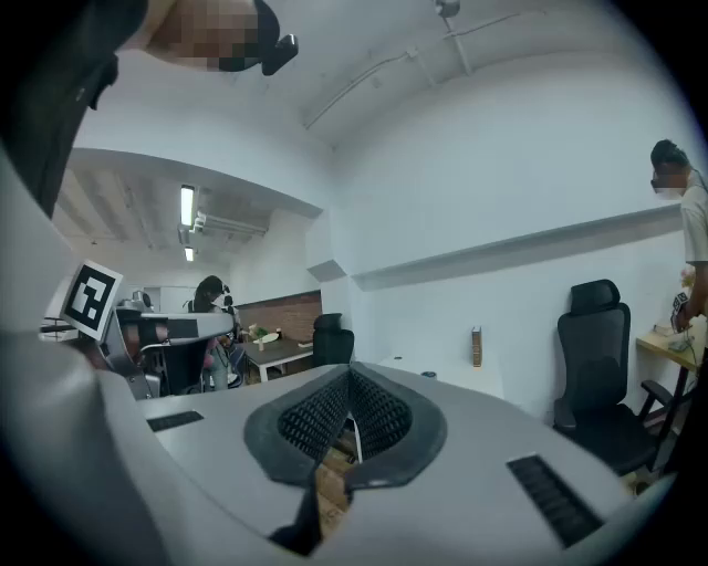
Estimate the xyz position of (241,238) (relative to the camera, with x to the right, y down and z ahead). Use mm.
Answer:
(-2754, -1014, 3594)

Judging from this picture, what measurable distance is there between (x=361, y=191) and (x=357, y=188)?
0.07 metres

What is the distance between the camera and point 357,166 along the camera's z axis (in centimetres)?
146.6

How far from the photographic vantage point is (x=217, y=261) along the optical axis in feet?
15.18

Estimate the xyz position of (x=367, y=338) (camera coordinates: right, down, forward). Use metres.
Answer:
(0.126, 0.544, 1.476)

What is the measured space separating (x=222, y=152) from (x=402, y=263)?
5.152ft

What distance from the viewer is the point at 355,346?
1.36 metres

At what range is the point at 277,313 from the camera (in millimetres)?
2686

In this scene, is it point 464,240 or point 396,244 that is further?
point 396,244

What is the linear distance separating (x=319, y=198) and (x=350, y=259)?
0.66 meters

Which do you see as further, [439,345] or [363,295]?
[363,295]

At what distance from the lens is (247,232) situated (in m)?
2.96

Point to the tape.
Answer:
(428, 376)

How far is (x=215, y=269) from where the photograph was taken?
4.56 m

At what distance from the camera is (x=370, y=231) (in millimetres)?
1346

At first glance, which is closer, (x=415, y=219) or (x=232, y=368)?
(x=415, y=219)

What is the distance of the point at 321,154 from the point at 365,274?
1435mm

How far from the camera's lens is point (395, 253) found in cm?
119.4
